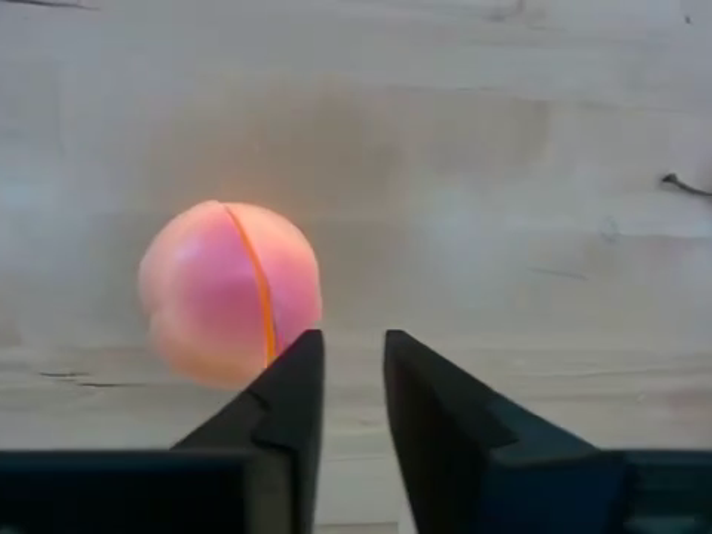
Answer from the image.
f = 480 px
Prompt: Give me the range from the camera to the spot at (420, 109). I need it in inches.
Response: 6.6 in.

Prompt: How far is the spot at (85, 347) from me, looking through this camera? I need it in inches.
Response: 6.4 in.

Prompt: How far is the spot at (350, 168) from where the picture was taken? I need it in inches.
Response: 6.5 in.

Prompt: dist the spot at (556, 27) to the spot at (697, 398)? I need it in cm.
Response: 17.0 cm.

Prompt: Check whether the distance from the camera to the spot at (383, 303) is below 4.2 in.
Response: No.

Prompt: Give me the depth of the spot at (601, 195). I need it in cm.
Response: 18.9 cm.

